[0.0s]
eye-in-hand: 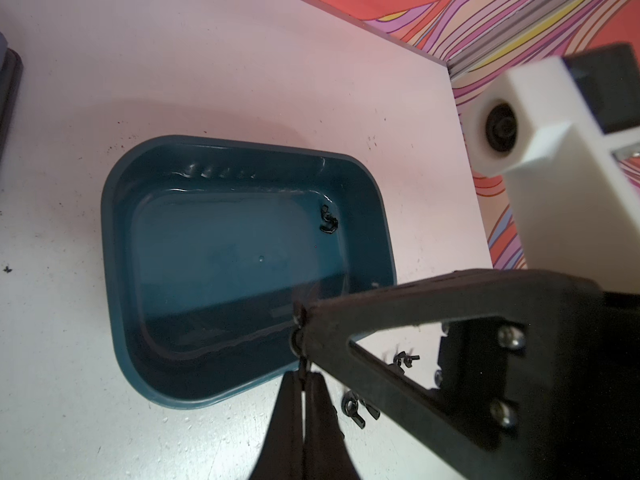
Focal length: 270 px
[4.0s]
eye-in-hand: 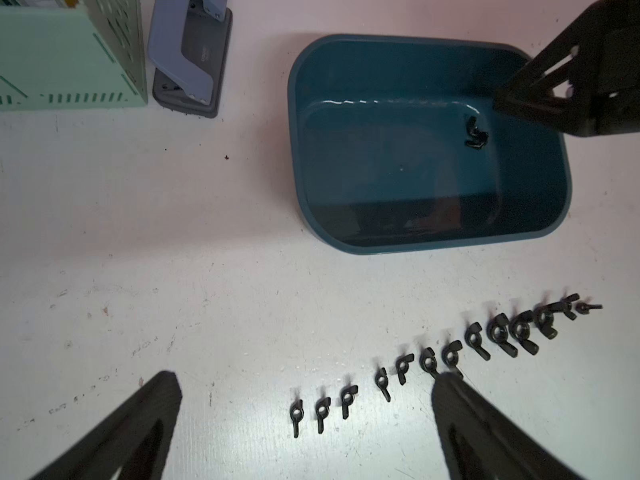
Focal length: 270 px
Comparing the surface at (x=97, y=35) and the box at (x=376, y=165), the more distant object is the box at (x=376, y=165).
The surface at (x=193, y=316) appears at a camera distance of 223mm.
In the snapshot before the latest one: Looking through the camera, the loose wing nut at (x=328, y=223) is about 322mm away.
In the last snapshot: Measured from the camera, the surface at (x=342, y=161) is 267mm away.
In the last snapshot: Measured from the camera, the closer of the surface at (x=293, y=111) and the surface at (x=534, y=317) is the surface at (x=293, y=111).
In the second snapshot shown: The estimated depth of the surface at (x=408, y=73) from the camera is 252mm.
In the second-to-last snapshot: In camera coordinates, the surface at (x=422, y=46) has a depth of 568mm.
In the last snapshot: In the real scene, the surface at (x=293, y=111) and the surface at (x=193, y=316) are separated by 177mm, point to point.
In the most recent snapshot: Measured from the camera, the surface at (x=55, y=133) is 214mm away.
